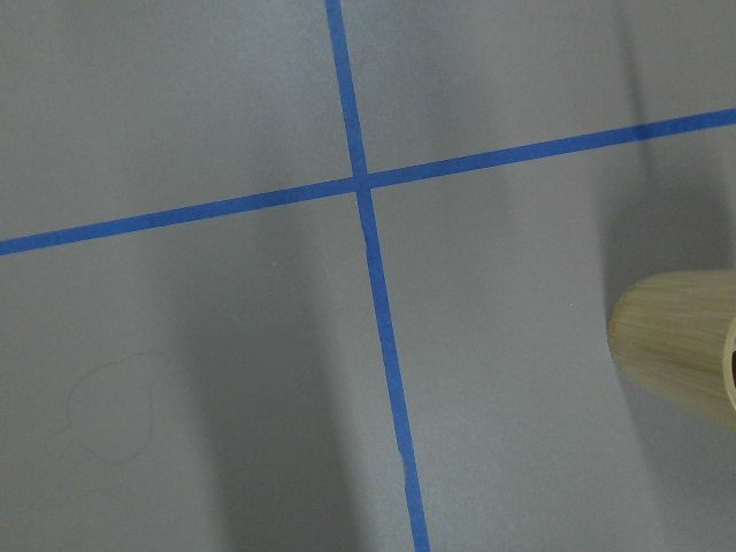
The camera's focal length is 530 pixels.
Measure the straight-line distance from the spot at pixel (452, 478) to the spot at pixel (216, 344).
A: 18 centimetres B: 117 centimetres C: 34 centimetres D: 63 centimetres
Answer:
A
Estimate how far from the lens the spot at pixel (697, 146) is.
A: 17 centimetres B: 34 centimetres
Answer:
B
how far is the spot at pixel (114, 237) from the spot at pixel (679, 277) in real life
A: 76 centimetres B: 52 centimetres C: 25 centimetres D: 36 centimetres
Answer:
D
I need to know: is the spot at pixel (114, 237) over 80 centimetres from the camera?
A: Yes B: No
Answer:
B
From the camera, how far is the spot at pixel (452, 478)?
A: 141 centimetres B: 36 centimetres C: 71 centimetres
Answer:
B
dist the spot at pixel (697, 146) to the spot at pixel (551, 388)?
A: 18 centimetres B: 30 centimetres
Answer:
A
